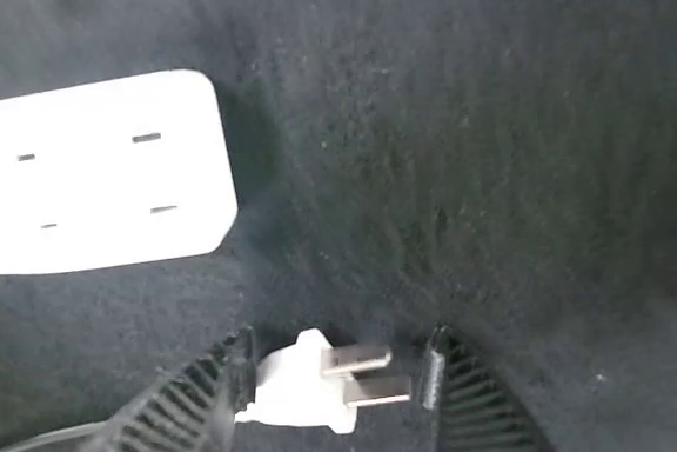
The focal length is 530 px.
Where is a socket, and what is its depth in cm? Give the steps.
Location: (79, 171)
Opposite edges: (62, 90), (91, 269)
Size in pixels = √((91 − 62)² + (269 − 90)²) = 181 px
Actual size ≈ 3.1 cm
Distance from the camera = focal length × actual size / size in pixels = 530 × 3.1 / 181 = 9.1 cm
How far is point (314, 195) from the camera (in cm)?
10.7
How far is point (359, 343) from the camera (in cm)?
12.0
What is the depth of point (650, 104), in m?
0.10
